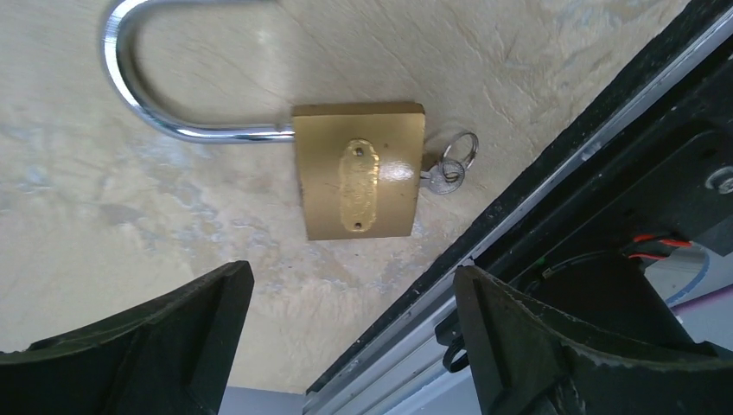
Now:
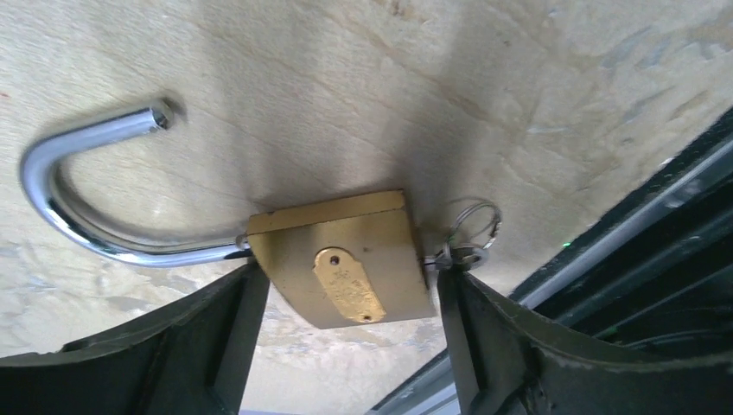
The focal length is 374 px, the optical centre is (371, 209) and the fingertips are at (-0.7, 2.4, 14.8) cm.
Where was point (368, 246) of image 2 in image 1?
[389, 143]
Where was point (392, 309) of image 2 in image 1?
[383, 215]
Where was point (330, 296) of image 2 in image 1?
[340, 192]
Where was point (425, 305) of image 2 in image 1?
[408, 218]
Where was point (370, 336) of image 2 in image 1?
[343, 273]
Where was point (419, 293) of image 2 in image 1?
[411, 198]
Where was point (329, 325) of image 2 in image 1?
[322, 235]
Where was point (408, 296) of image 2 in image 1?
[401, 200]
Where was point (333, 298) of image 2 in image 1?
[342, 194]
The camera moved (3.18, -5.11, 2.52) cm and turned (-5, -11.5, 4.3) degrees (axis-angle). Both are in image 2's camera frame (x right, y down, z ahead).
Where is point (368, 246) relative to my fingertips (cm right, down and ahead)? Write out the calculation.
Same point in image 1: (389, 143)
Lens distortion: small
With the camera's turn undone = (389, 143) rotated by (5, 11.5, -4.3) degrees = (461, 102)
Parallax in y = 102 - 246 = -144 px
Pixels from centre = 102 - 209 = -107 px
Depth = (focal length * move down - pixels from centre * move ahead) / parallax = (374 * (-5.11) - (-107) * 2.52) / (-144) = (-1911.14 - (-269.64)) / (-144) = -1641.5 / (-144) = 11.4 cm
Right of the camera = (x - centre x) * depth / focal length = (368 - 371) * 11.4 / 374 = -0.1 cm
Down from the camera = (y - centre y) * depth / focal length = (246 - 209) * 11.4 / 374 = 1.1 cm
Offset = (right, down, depth) - fingertips = (-0.1, 1.1, 11.4) - (-0.7, 2.4, 14.8) = (0.6, -1.3, -3.4) cm
Would closing now pinch that exact spot? no
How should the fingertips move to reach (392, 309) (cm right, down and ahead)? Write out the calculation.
Same point in image 1: (383, 215)
Lens distortion: small
With the camera's turn undone = (383, 215) rotated by (5, 11.5, -4.3) degrees = (459, 178)
Parallax in y = 178 - 309 = -131 px
Pixels from centre = 178 - 209 = -31 px
Depth = (focal length * move down - pixels from centre * move ahead) / parallax = (374 * (-5.11) - (-31) * 2.52) / (-131) = (-1911.14 - (-78.12)) / (-131) = -1833.02 / (-131) = 14.0 cm
Right of the camera = (x - centre x) * depth / focal length = (392 - 371) * 14.0 / 374 = 0.8 cm
Down from the camera = (y - centre y) * depth / focal length = (309 - 209) * 14.0 / 374 = 3.7 cm
Offset = (right, down, depth) - fingertips = (0.8, 3.7, 14.0) - (-0.7, 2.4, 14.8) = (1.5, 1.3, -0.8) cm
Would closing now pinch that exact spot? yes
